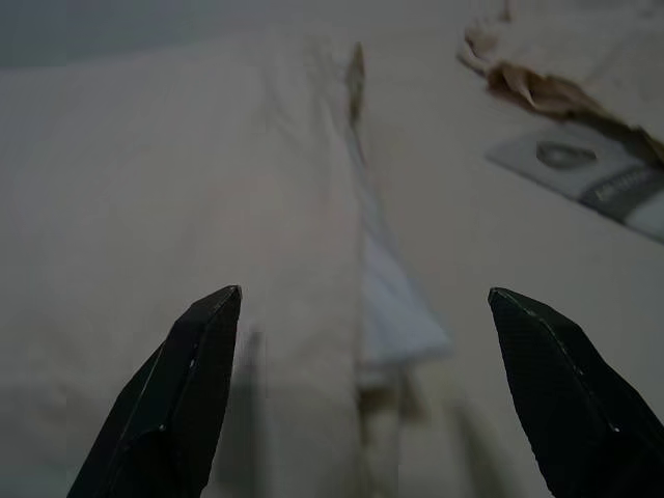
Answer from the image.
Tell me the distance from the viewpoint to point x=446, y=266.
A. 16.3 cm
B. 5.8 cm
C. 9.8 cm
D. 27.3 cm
D
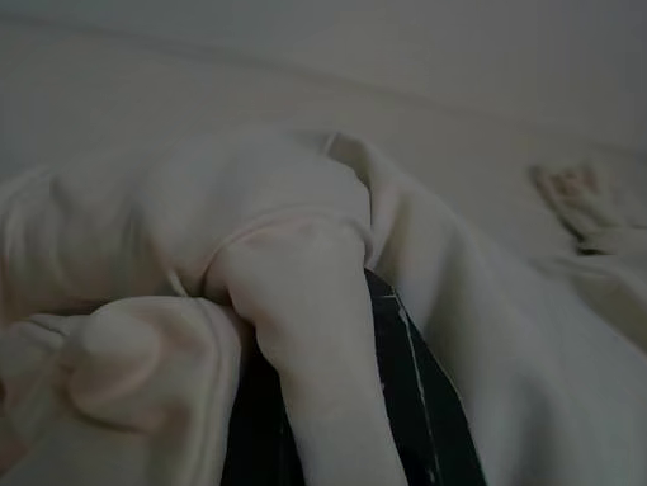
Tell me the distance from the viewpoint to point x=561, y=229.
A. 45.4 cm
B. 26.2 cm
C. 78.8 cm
C
